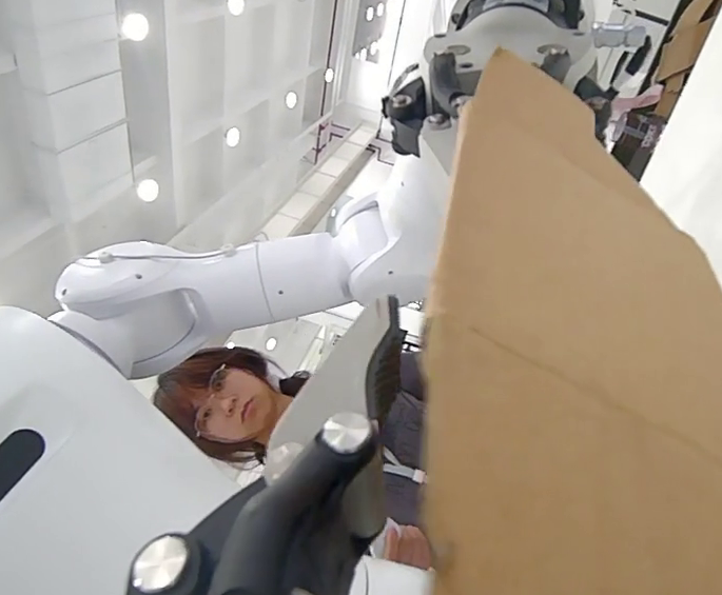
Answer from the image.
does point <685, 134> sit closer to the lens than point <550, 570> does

No

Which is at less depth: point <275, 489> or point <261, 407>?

Point <275, 489>

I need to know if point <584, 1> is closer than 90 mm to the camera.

No

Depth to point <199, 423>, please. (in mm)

959 mm

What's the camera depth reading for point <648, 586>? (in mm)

59 mm

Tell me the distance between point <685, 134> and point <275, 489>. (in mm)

586 mm

